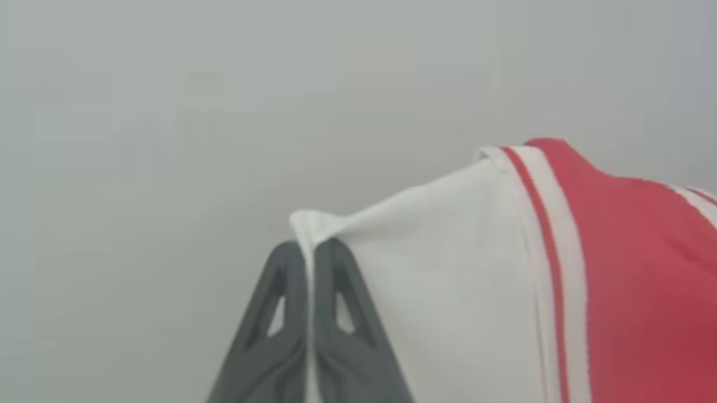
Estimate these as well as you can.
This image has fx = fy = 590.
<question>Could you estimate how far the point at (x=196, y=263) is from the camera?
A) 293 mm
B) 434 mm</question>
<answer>B</answer>
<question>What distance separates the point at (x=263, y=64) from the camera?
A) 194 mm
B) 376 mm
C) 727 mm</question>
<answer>B</answer>
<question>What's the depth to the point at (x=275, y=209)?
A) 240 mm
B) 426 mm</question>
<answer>B</answer>
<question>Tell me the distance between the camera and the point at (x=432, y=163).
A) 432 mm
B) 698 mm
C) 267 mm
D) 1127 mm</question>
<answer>A</answer>
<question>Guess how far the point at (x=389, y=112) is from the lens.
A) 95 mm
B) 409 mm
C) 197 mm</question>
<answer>B</answer>
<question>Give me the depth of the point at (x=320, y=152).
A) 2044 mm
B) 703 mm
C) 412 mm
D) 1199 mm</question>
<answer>C</answer>
